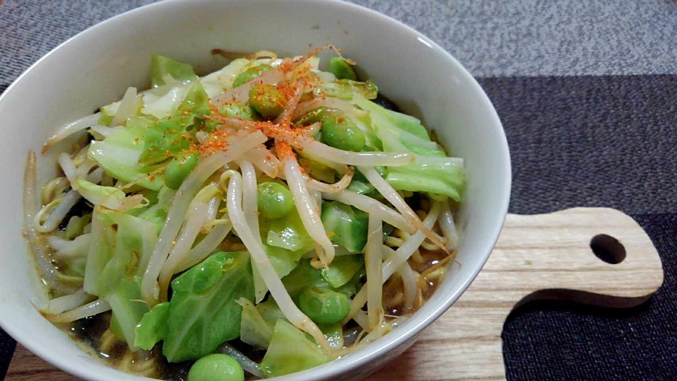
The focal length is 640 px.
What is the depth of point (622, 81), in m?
0.368
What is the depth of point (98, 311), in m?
0.206
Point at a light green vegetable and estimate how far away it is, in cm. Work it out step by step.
Position in the image: (207, 306)
Edge pixels: (172, 361), (241, 252)
Apparent span = √((241 − 172)² + (361 − 252)²) = 129 px
Actual span ≈ 3.9 cm
Distance from the camera = focal length × actual span ÷ apparent span = 640 × 3.9 ÷ 129 = 19.3 cm
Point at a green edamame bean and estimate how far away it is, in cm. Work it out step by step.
Position in the image: (324, 304)
Edge pixels: (299, 298), (349, 311)
Apparent span = √((349 − 299)² + (311 − 298)²) = 52 px
Actual span ≈ 1.6 cm
Distance from the camera = focal length × actual span ÷ apparent span = 640 × 1.6 ÷ 52 = 19.7 cm
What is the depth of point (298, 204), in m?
0.198
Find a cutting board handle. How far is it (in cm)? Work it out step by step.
Position in the image: (577, 259)
Edge pixels: (496, 247), (661, 267)
Apparent span = √((661 − 496)² + (267 − 247)²) = 166 px
Actual span ≈ 6.9 cm
Distance from the camera = focal length × actual span ÷ apparent span = 640 × 6.9 ÷ 166 = 26.6 cm
